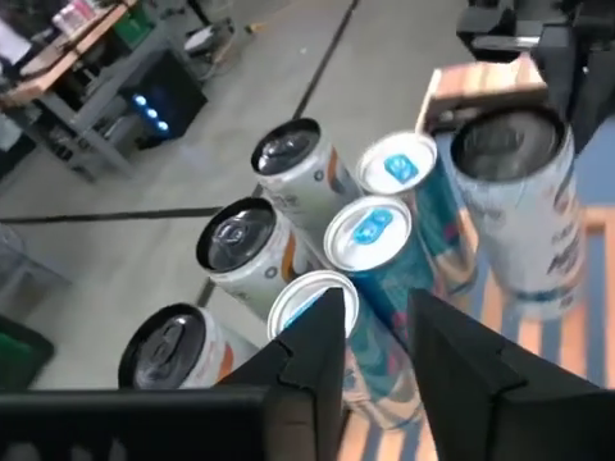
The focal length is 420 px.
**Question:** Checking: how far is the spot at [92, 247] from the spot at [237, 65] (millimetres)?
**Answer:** Roughly 1850 millimetres.

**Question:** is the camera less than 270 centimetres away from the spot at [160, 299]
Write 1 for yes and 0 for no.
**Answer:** 1

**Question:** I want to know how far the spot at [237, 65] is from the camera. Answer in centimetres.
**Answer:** Roughly 352.7 centimetres.

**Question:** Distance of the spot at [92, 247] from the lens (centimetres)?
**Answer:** Roughly 279.6 centimetres.

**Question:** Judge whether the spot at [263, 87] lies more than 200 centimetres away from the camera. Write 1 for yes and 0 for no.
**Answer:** 1

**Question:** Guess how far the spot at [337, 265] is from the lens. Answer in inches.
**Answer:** Roughly 8.7 inches.

